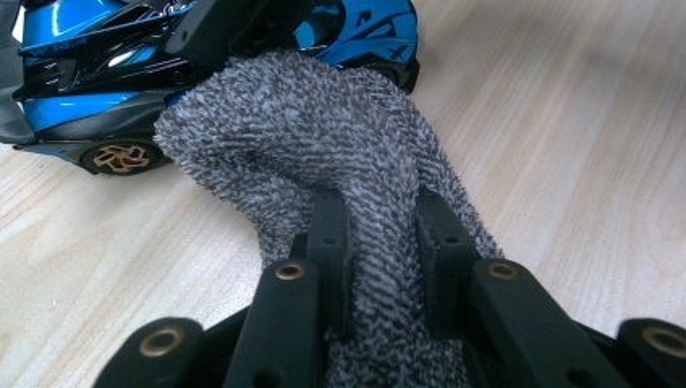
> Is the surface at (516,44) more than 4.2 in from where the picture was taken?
yes
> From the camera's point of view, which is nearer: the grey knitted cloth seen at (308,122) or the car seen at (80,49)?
the grey knitted cloth
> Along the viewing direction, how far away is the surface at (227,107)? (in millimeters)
around 83 mm
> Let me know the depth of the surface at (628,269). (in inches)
around 4.7 in
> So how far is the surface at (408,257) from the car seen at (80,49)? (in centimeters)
around 12.7 cm
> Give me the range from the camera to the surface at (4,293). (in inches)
around 4.5 in
